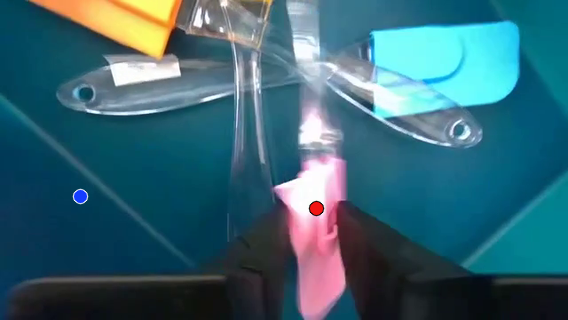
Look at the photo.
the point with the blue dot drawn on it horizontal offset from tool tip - 3.5 in left
